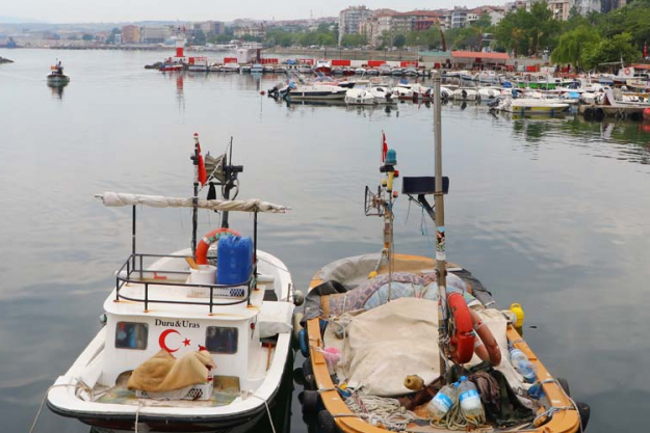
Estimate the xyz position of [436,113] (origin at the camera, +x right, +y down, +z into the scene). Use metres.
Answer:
(1.75, -1.62, 11.32)

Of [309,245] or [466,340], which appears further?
[309,245]

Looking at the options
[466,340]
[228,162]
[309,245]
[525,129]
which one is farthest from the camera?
[525,129]

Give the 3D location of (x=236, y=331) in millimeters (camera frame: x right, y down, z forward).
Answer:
(-1471, 1938, 12496)

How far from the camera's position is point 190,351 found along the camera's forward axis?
12468 millimetres

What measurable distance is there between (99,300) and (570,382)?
40.2 feet

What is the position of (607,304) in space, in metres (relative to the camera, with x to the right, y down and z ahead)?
(7.80, 2.45, 19.60)

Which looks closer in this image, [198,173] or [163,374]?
[163,374]

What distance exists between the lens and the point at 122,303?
498 inches

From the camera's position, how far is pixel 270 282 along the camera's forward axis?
53.1 feet

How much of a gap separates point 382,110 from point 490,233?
172 feet

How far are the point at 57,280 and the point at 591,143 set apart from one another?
43.4 metres

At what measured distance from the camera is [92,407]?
11192 millimetres

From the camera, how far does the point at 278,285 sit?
16865mm

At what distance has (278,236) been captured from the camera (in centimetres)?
2633

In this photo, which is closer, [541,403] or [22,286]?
[541,403]

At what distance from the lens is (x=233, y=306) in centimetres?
1277

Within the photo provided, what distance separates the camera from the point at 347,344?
13531 mm

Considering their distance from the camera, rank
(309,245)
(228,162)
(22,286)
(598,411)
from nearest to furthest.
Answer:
(598,411) → (228,162) → (22,286) → (309,245)

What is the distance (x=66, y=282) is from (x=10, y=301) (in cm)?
162

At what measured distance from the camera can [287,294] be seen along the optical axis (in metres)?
16.4

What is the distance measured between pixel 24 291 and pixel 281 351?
10418mm

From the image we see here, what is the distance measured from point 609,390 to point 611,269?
8513 mm
